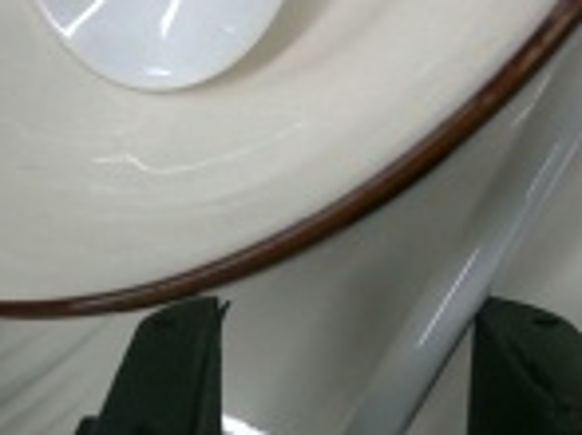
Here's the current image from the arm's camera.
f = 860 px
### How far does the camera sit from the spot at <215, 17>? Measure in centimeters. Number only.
12.0

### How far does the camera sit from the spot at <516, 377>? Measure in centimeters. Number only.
8.3

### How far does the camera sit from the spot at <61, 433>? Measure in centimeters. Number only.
14.1

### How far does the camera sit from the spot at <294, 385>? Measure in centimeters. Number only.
14.1

